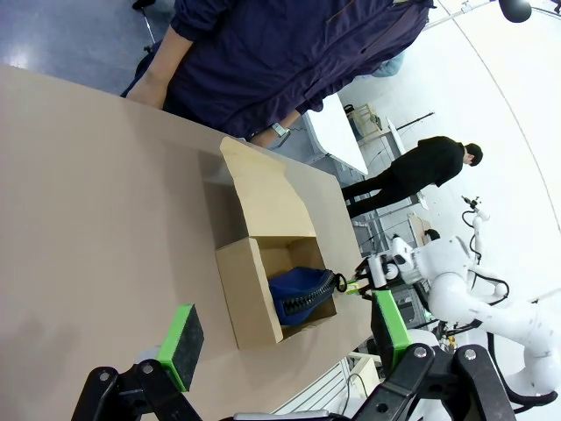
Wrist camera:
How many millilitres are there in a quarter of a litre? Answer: There are 250 millilitres in a quarter of a litre.
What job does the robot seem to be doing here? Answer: Packing or unpacking a box
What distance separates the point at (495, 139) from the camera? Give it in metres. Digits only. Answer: 3.316
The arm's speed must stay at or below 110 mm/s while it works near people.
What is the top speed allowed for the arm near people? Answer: 110 mm/s
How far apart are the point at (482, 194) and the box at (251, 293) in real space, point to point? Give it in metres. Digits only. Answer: 3.912
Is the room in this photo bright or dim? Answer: Bright
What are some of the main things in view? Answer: Table, open cardboard box, blue zipped pouch, gripper fingers, people, white robot arm
